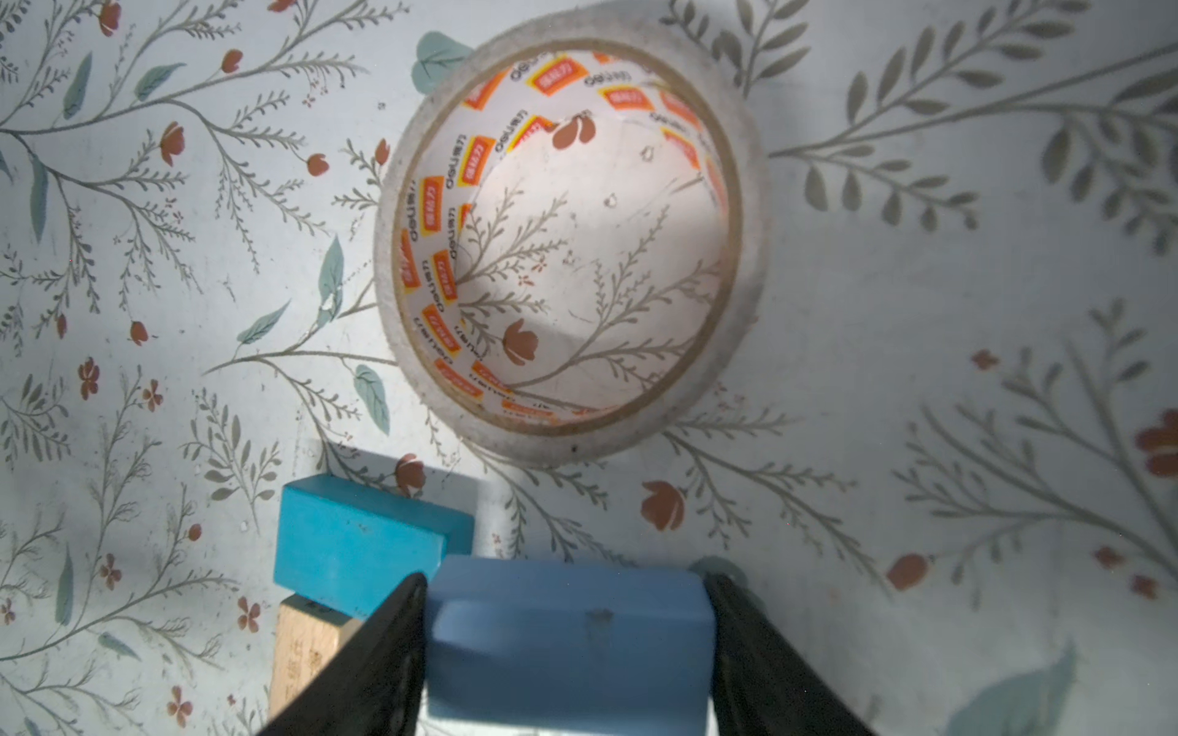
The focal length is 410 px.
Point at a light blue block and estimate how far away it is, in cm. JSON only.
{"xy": [567, 656], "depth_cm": 8.1}
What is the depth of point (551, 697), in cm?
8.2
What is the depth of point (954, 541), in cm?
8.8
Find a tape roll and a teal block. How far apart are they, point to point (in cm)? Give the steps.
Tape roll: at (567, 243), depth ≈ 11.5 cm
Teal block: at (357, 548), depth ≈ 11.9 cm
Difference across the image ≈ 10.1 cm
Depth difference = 11.9 - 11.5 = 0.4 cm
Straight-line distance = √(difference across the image² + depth difference²) = √(10.1² + 0.4²) = 10.1 cm
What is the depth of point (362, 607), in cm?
11.8
